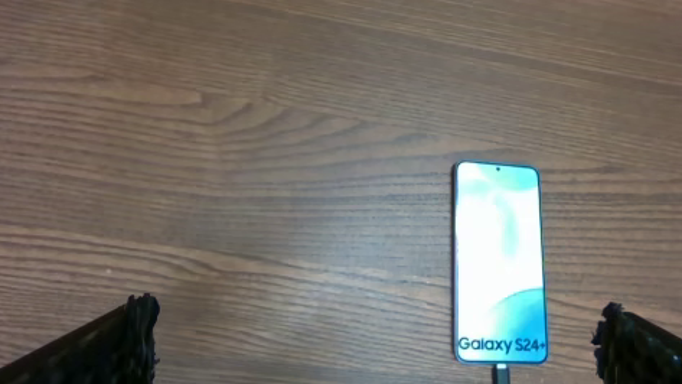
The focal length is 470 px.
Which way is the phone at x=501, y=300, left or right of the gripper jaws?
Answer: right
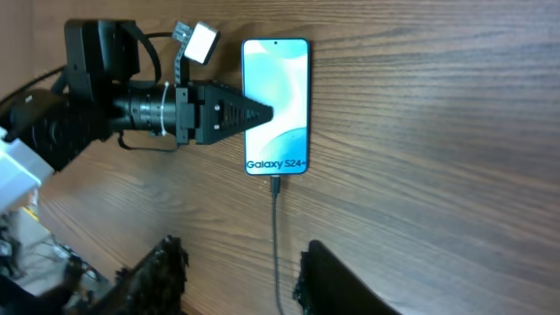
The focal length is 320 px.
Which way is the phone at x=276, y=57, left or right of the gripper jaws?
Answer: right
